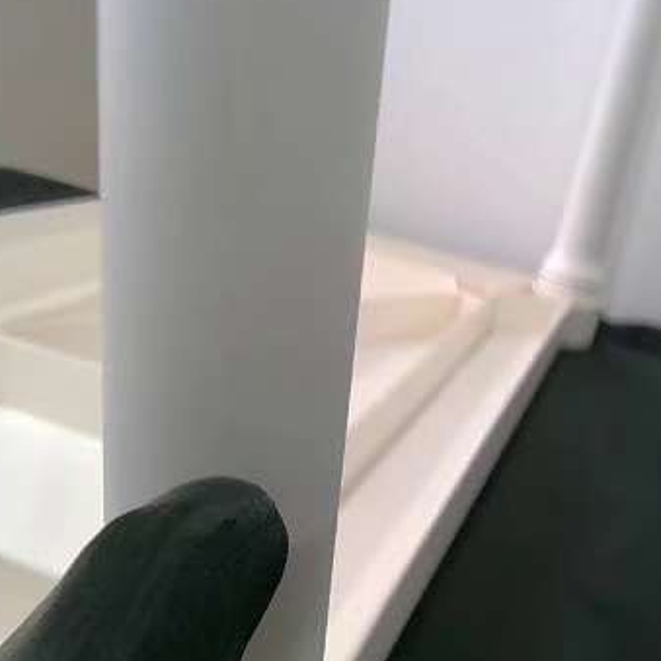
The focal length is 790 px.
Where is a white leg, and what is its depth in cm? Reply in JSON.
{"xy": [240, 61], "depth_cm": 8.6}
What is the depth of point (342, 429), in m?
0.114
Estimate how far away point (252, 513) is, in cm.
8.9
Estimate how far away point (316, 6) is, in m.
0.087
